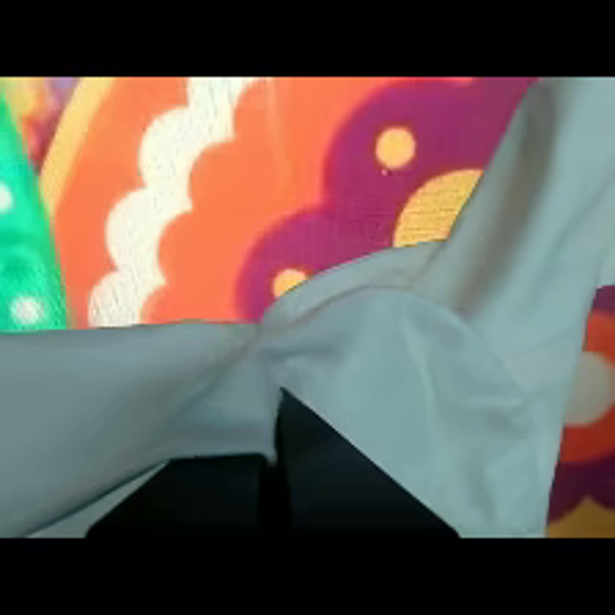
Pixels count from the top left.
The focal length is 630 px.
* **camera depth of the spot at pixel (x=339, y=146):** 230 millimetres
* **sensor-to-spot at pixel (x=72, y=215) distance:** 232 millimetres
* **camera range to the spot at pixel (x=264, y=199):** 234 millimetres
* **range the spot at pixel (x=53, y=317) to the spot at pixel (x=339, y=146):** 124 millimetres
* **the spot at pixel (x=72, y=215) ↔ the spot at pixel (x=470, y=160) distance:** 148 millimetres
